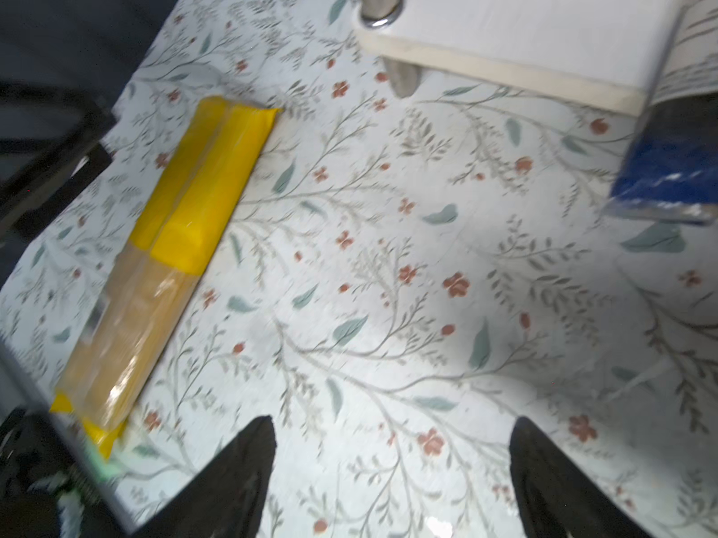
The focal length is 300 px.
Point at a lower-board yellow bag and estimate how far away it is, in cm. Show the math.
Location: (166, 254)
Edge pixels: (123, 248), (195, 285)
Span in pixels = √((195 - 123)² + (285 - 248)²) = 81 px
Physical span ≈ 7.2 cm
Depth = focal length · physical span / span in pixels = 300 · 7.2 / 81 = 26.7 cm
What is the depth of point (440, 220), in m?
0.222
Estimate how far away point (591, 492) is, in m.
0.063
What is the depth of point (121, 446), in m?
0.256
